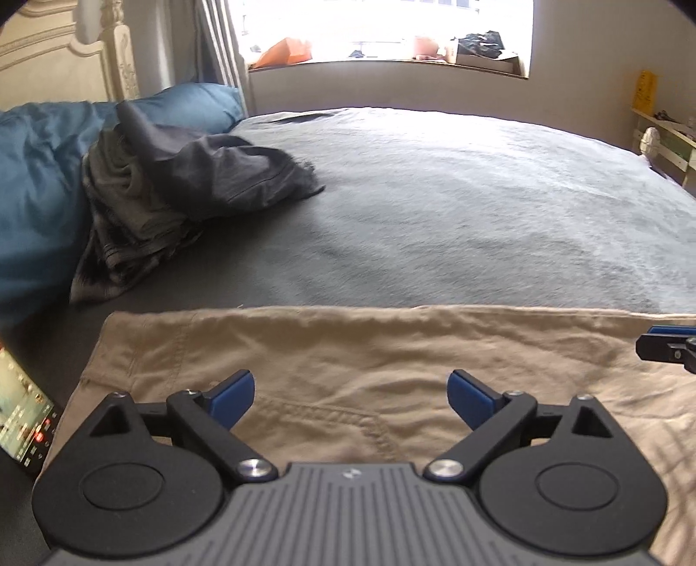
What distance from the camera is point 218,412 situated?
0.333 ft

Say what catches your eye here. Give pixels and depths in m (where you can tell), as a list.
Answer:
- blue duvet (39, 174)
- shelf (666, 131)
- back pocket (331, 431): 0.173 m
- grey blanket (479, 209): 0.356 m
- lit phone (22, 418)

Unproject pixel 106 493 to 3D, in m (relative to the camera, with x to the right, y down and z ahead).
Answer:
(-0.049, 0.040, 0.042)

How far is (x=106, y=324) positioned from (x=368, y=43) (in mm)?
2040

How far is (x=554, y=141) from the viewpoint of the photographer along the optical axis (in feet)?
2.080

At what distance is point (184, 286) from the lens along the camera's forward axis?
0.284 metres

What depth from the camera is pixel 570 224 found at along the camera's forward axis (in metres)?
0.340

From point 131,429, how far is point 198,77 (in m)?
1.470

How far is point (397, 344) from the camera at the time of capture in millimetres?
212

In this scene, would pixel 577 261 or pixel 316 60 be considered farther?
pixel 316 60

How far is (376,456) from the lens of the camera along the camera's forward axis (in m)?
0.160

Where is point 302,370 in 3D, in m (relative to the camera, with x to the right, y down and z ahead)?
(-0.031, 0.046, 0.201)

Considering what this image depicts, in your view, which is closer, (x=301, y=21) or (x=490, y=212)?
(x=490, y=212)

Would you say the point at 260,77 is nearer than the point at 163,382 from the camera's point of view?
No

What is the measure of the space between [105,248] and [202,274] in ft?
0.350

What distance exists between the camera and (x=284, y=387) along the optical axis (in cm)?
19.1

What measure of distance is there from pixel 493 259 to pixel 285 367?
211mm

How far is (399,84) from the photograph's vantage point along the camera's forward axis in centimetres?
124.0
